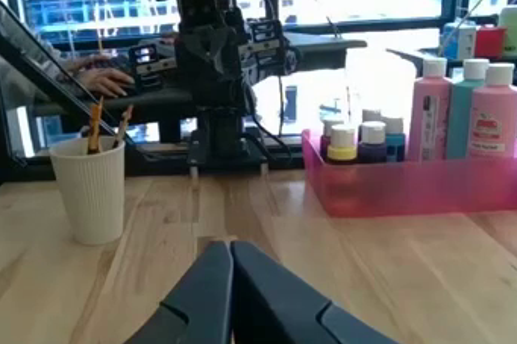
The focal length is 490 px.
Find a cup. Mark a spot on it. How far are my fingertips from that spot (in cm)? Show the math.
Where the fingertips would meet: pixel (238, 258), depth: about 10.9 cm
Cup: pixel (91, 176), depth: about 51.7 cm
Forward = object depth - fingertip depth = 51.7 - 10.9 = 40.8 cm
Right of the fingertips: about -11.5 cm
Down from the fingertips: about -1.7 cm
Distance = sqrt(forward^2 + right^2 + down^2) = sqrt(40.8^2 + (-11.5)^2 + (-1.7)^2) = 42.4 cm
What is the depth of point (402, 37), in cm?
360.0
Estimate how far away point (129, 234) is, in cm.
57.7
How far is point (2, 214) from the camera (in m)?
0.656
